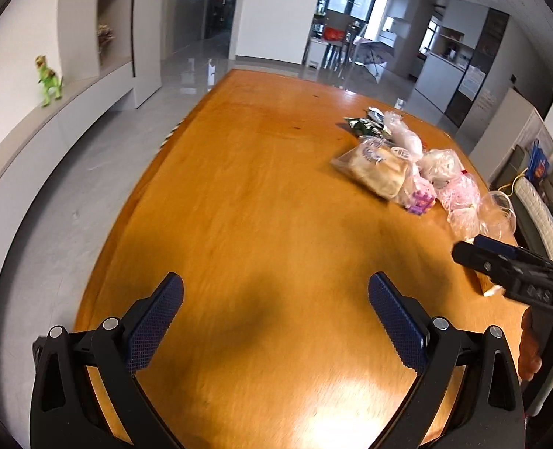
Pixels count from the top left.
Input: Locate the bagged bread loaf with one point.
Output: (377, 164)
Input: camera to the orange wooden table at pixel (261, 211) distance pls
Give it in centimeters. Round it.
Output: Close to 23 cm.
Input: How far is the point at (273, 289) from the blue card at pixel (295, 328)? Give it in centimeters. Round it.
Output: No blue card in view, so I can't say.
Input: Distance from the point at (203, 198) to the point at (382, 226)? Give it in centimeters. Round it.
Output: About 20 cm, straight-line.
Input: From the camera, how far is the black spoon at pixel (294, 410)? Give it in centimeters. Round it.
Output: I can't tell, because I don't see any black spoon.
